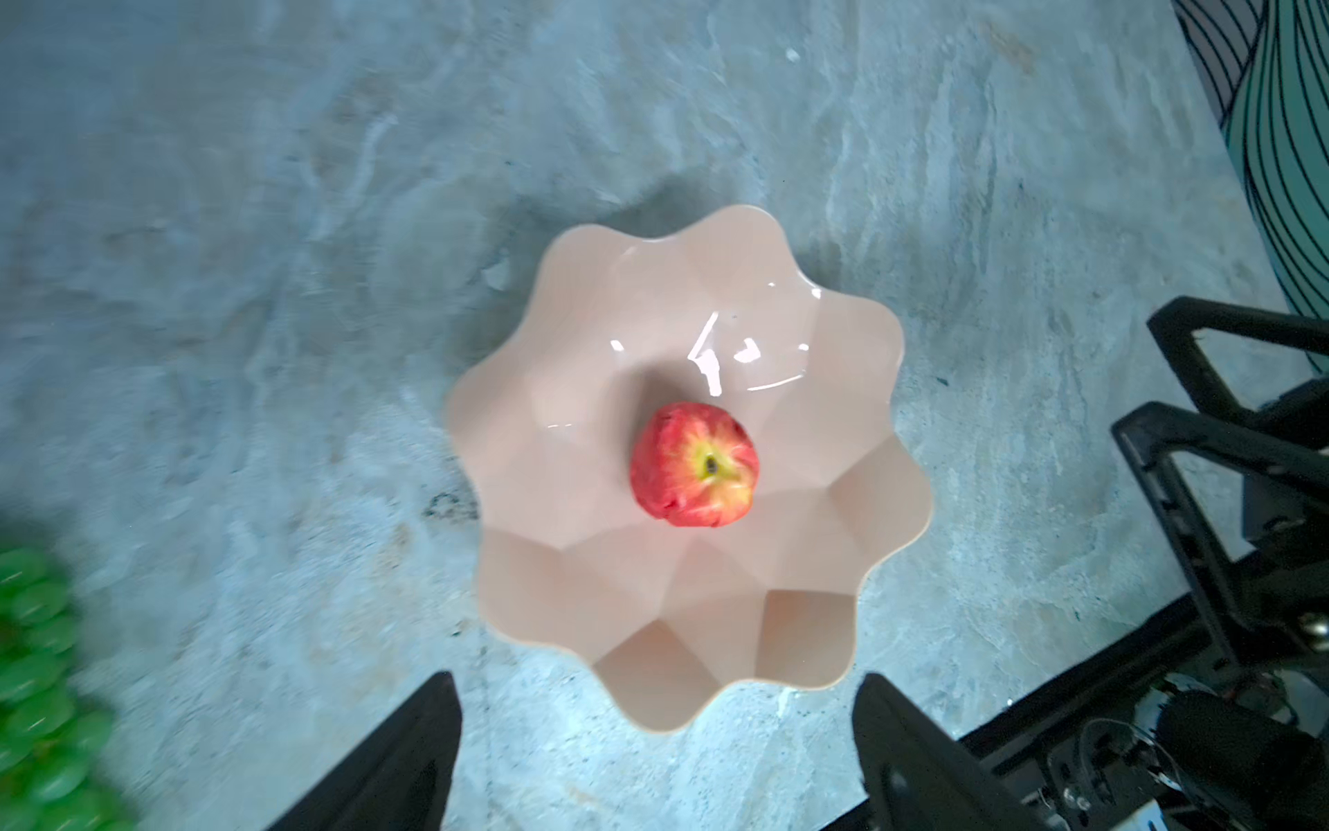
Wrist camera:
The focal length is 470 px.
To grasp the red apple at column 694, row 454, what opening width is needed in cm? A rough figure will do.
7

